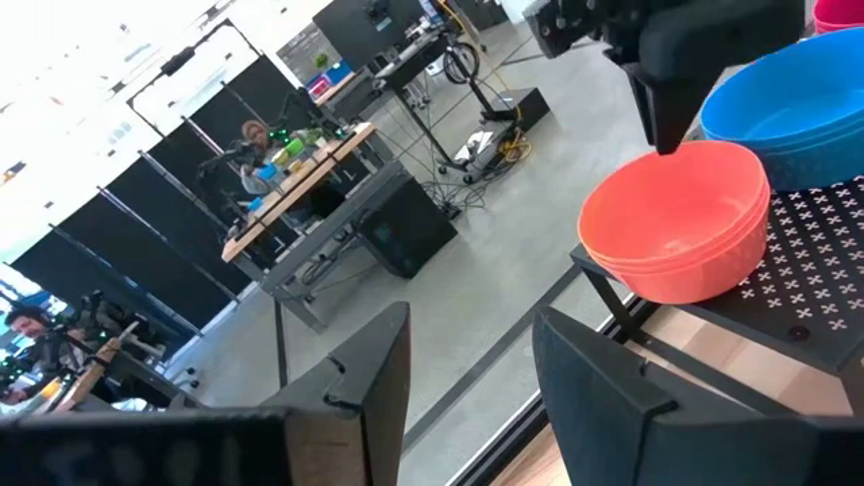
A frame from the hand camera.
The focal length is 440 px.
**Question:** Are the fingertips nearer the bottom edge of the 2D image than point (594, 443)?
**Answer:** No.

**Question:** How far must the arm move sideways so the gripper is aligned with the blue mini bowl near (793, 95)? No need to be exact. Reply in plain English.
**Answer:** The left/right gap between the gripper fingers and the blue mini bowl near (793, 95) measures 27 cm right.

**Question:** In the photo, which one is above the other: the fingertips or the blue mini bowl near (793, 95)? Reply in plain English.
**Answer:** In the photo, the blue mini bowl near (793, 95) is above the fingertips.

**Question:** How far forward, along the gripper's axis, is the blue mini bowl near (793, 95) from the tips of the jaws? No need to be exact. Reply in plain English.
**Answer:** In the pointing direction, the distance still to close between the jaws and the blue mini bowl near (793, 95) is 26 cm.

